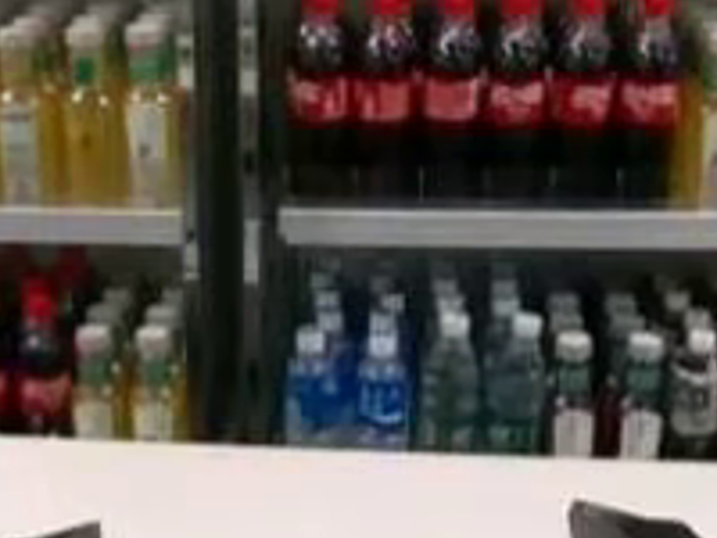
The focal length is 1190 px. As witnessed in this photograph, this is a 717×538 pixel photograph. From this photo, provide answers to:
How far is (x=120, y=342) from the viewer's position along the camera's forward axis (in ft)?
4.670

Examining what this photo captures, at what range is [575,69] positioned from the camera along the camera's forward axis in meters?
1.303

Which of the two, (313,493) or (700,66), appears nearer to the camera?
(313,493)

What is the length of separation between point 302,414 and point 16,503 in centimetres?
83.4

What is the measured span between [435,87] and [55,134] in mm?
432

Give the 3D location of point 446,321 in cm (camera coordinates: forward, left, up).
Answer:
(136.0, -9.8, -6.0)

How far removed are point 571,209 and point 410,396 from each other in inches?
11.13

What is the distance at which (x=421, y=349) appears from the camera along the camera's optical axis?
140.3 cm

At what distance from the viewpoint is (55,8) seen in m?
1.419

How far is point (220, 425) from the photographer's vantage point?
4.397ft

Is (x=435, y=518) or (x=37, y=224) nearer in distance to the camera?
(x=435, y=518)

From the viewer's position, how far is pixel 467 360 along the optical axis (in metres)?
1.362

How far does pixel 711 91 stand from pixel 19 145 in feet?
2.512

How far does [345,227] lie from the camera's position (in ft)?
4.274

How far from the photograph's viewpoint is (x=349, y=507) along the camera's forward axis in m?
0.556

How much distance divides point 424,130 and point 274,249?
21.3 centimetres

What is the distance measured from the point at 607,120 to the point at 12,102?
26.15 inches

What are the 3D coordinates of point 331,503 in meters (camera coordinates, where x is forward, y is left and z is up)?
(0.559, 0.013, -0.111)

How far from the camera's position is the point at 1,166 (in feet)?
4.415

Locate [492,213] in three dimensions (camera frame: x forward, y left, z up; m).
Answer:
(1.298, -0.144, 0.060)

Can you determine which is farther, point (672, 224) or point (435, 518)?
point (672, 224)
